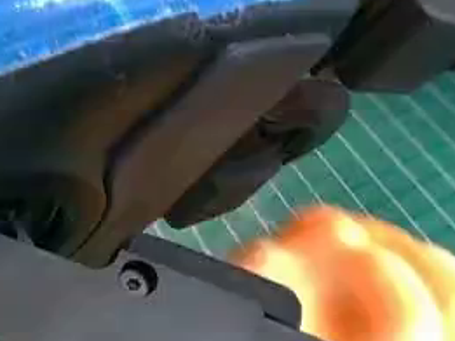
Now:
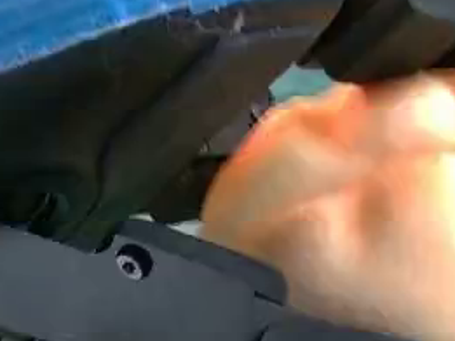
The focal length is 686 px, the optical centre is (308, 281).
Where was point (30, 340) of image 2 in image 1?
on the gripper
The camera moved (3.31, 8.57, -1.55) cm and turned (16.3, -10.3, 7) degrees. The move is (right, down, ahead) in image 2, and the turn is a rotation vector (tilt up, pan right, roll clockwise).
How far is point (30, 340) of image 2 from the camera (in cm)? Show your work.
Same point in image 1: it moves with the camera, so can't triangulate
Estimated depth ~ 6.7 cm
